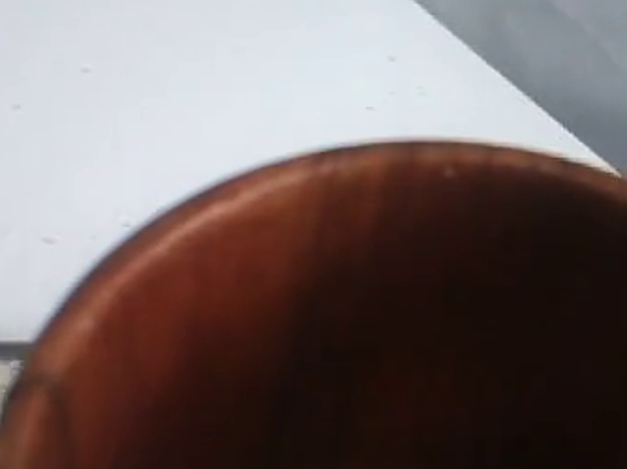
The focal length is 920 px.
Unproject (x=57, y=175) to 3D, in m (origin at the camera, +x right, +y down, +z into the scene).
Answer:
(-0.115, -0.027, 0.436)

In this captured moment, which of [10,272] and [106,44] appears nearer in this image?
[10,272]

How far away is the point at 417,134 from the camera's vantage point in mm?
517

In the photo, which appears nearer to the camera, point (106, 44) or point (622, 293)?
point (622, 293)

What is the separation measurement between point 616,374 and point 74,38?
1.413 ft

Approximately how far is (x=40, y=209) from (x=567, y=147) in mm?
303

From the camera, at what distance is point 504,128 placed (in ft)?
1.77

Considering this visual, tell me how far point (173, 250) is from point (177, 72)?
41.7cm

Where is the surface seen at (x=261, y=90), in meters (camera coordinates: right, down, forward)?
(-0.028, -0.078, 0.503)

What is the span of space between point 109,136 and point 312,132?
10.4 centimetres

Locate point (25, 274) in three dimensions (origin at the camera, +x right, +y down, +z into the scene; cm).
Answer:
(-11.9, 1.7, 40.3)

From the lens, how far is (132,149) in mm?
457

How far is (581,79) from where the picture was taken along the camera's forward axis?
0.70 metres

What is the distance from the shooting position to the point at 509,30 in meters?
0.73

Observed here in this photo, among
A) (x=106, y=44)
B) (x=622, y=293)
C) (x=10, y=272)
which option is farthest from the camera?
(x=106, y=44)

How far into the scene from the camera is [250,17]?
21.01 inches

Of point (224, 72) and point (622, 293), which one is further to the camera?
point (224, 72)

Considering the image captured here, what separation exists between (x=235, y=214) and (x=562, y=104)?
67.6 centimetres

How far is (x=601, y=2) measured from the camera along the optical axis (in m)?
0.66

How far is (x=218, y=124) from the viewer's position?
481 millimetres

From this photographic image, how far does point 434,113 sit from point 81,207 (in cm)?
20.9

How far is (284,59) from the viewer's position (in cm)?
52.3

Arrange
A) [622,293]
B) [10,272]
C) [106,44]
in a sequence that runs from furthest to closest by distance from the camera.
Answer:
1. [106,44]
2. [10,272]
3. [622,293]
